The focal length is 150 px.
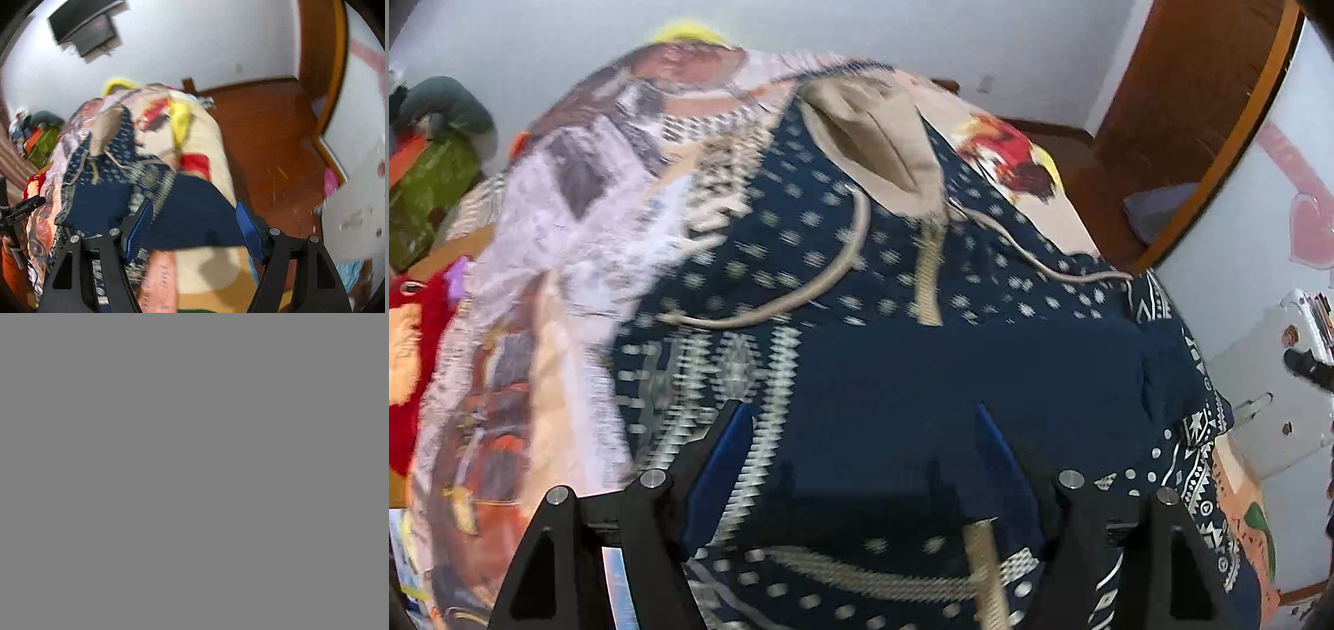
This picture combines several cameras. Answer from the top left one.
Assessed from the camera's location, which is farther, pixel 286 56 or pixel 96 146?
pixel 286 56

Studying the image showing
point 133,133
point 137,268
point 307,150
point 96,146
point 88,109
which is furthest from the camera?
point 307,150

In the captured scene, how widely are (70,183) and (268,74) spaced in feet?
6.628

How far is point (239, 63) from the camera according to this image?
4.157ft

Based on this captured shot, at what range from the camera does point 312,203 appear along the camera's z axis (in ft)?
2.135

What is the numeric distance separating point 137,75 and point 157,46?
1.177 feet

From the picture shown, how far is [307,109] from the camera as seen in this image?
1.077 meters

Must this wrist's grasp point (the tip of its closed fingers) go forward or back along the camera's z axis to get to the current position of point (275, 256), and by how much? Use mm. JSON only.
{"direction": "back", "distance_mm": 78}

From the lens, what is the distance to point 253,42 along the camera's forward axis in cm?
107.2

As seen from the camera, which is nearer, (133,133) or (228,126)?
(133,133)

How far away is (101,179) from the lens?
0.336 meters

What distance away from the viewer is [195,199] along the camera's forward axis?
24.7cm

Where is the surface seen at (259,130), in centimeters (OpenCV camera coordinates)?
(51.0, -24.9, 106.2)

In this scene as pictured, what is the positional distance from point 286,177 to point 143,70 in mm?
1505

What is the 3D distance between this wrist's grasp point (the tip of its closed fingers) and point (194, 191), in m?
0.129

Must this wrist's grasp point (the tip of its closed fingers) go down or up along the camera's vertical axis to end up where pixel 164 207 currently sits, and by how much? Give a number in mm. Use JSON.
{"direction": "down", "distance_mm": 37}

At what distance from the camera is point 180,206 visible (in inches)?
9.32

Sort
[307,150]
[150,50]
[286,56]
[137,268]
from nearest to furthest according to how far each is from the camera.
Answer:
[137,268] → [307,150] → [150,50] → [286,56]

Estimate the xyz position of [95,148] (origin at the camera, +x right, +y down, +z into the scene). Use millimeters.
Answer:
(-298, -43, 372)

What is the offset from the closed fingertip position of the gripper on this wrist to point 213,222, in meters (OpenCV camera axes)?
(0.030, 0.059, 0.095)

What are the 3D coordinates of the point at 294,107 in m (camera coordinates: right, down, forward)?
(0.994, -0.543, 1.133)

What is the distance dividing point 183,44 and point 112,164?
1301 mm

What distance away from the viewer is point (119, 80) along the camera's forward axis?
3.811 feet

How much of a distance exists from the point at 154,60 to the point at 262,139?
46.65 inches

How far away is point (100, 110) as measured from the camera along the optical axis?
2.009ft

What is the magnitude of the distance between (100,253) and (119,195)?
220mm

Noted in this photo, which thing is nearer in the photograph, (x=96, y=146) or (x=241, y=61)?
(x=96, y=146)
